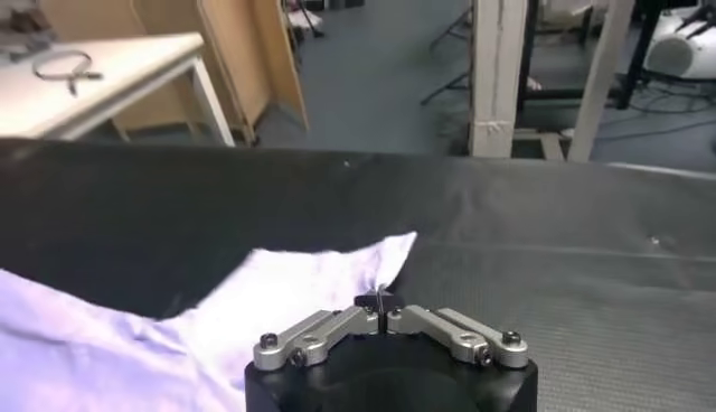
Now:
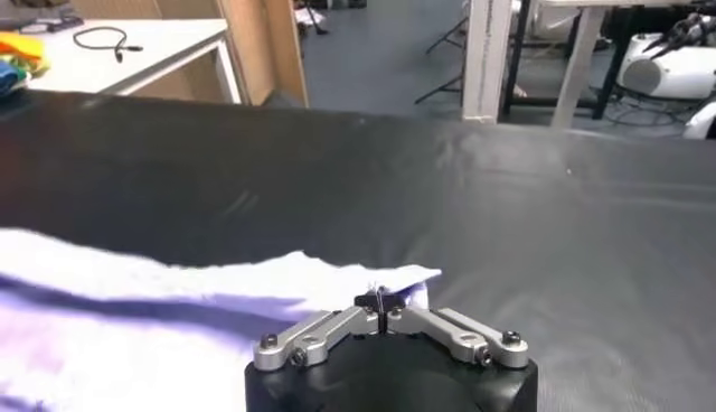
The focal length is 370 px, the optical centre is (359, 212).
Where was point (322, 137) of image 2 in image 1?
[292, 192]
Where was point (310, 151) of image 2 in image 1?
[274, 218]
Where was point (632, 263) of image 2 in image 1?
out of view
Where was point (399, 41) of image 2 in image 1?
[401, 39]
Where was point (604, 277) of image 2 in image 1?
out of view
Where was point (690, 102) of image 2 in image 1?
out of view
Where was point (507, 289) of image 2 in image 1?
out of view
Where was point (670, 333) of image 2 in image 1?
out of view
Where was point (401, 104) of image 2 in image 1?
[405, 106]
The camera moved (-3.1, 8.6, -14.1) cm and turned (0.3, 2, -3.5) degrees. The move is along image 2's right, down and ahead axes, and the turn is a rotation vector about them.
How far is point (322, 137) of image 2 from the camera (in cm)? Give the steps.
Same point in image 1: (292, 192)
Lens distortion: small
Corrected for the turn = (292, 192) rotated by (-0.3, -2, 3.5) degrees = (280, 189)
Parallax in y = 189 − 137 = 52 px
Pixels from centre = 189 − 212 = -23 px
Depth = (focal length × move down − pixels from centre × move ahead) ÷ parallax = (370 × 8.6 − (-23) × (-14.1)) ÷ 52 = (3182 − 324.3) ÷ 52 = 2857.7 ÷ 52 = 55.0 cm
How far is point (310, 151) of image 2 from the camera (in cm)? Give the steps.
Same point in image 1: (274, 218)
Lens distortion: small
Corrected for the turn = (274, 218) rotated by (-0.3, -2, 3.5) degrees = (260, 214)
Parallax in y = 214 − 151 = 63 px
Pixels from centre = 214 − 212 = 2 px
Depth = (focal length × move down − pixels from centre × move ahead) ÷ parallax = (370 × 8.6 − 2 × (-14.1)) ÷ 63 = (3182 − (-28.2)) ÷ 63 = 3210.2 ÷ 63 = 51.0 cm
